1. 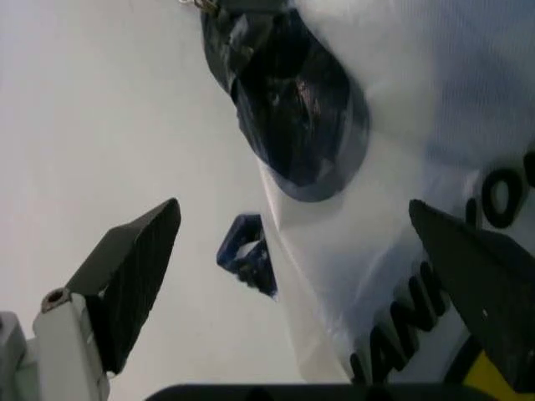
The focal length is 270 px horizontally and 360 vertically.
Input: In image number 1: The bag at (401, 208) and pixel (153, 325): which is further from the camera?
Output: I think pixel (153, 325).
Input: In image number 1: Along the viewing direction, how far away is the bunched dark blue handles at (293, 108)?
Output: 13.6 centimetres.
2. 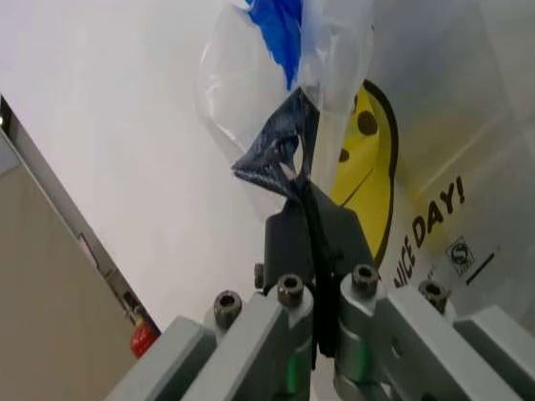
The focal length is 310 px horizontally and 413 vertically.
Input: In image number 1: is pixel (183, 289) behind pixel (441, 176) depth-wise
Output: Yep.
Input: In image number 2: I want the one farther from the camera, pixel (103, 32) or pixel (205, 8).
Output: That's pixel (103, 32).
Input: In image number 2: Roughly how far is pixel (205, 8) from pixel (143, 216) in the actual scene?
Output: The distance is about 39.3 centimetres.
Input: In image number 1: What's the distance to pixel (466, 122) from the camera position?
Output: 11.6 centimetres.
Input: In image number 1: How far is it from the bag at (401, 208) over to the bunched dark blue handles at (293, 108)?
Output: Just about 6.4 centimetres.
